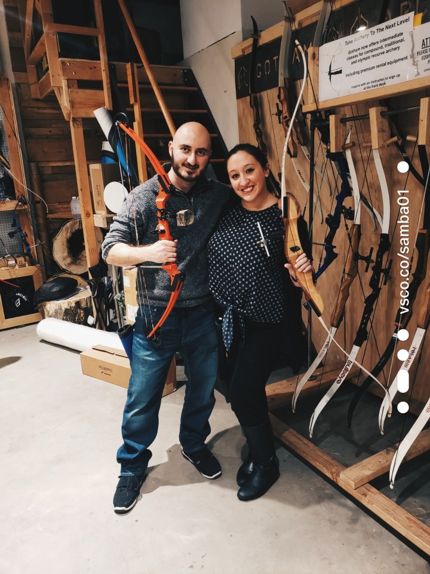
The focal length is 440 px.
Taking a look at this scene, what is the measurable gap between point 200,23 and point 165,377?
334 cm

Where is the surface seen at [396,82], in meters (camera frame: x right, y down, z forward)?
(0.66, -0.74, 1.61)

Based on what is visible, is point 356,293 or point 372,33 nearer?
point 372,33

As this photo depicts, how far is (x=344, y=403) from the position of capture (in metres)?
2.67

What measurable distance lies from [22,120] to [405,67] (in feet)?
13.8

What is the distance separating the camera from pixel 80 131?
3590 mm

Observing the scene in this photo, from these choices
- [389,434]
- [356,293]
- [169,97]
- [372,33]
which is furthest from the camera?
[169,97]

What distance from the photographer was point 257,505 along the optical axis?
185 cm

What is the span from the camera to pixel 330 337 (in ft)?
6.81

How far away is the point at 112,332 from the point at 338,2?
8.72ft

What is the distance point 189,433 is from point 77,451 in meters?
0.63

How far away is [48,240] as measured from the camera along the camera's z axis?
16.0 ft

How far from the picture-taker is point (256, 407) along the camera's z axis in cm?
183

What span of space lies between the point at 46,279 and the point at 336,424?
3.54 meters

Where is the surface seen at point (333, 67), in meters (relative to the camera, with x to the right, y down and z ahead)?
(0.49, -0.90, 1.82)

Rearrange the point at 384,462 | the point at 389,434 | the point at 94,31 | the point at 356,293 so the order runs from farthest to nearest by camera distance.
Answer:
the point at 94,31
the point at 356,293
the point at 389,434
the point at 384,462

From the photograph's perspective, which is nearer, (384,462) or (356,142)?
(384,462)

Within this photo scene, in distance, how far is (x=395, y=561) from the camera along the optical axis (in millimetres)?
1560

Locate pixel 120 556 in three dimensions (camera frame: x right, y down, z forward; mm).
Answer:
(-348, 990, 1633)

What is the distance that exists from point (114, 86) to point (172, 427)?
2.67 m

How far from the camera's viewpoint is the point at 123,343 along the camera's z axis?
213cm

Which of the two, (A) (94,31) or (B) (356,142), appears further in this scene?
(A) (94,31)

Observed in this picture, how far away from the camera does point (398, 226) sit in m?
2.40
